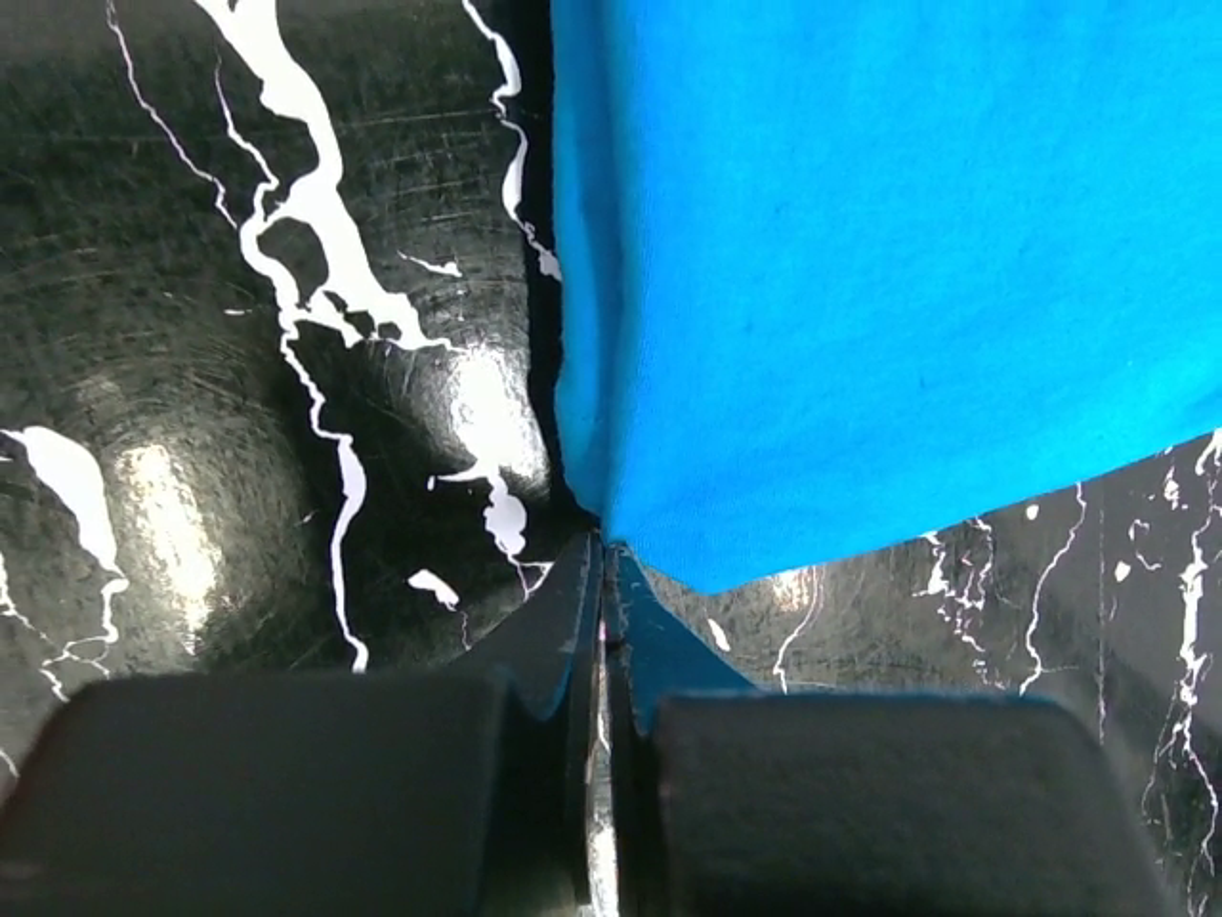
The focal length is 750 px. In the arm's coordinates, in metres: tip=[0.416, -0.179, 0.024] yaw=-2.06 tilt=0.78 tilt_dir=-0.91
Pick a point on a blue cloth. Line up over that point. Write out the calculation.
Blue cloth: at (892, 247)
Going straight down, the gripper lands at: (582, 545)
Error right in the picture ≈ 0.068 m
Error up in the picture ≈ 0.064 m
Picture right, in the arm's axes = (cos(yaw), sin(yaw)) = (cos(-2.06), sin(-2.06)) = (-0.470, -0.883)
Picture up, in the arm's axes = (-sin(yaw), cos(yaw)) = (0.883, -0.470)
Move = error right · picture right + error up · picture up = 0.068 · (-0.470, -0.883) + 0.064 · (0.883, -0.470) = (0.025, -0.090) m
New position = tip + move = (0.416, -0.179) + (0.025, -0.090) = (0.441, -0.269) m
Length of the move = √(0.025² + (-0.090)²) = 0.093 m
Lined up before the move (within 0.02 m)? 0.093 ≥ 0.02, so no
